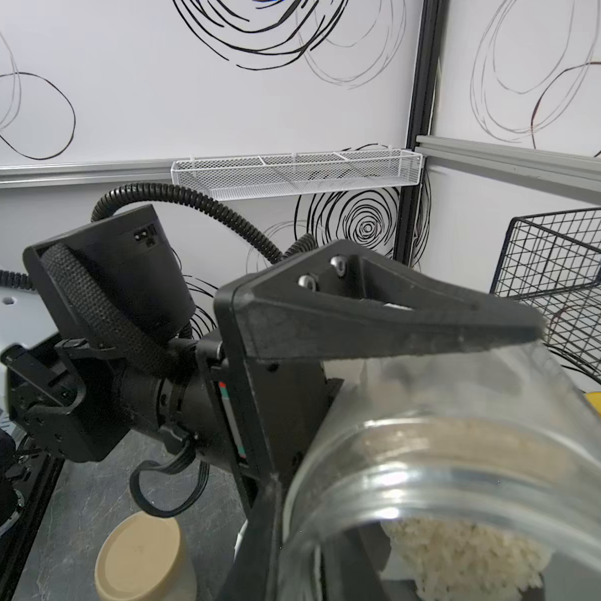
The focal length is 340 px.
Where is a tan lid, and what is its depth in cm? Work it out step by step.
Pixel: (140, 558)
Endpoints: (98, 556), (184, 556)
Size in pixels = 184 - 98 = 86 px
Physical size ≈ 8.4 cm
Depth = focal length * physical size / size in pixels = 340 * 8.4 / 86 = 33.2 cm
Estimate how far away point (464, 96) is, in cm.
58.9
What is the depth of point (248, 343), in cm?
10.2
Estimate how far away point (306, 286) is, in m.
0.11
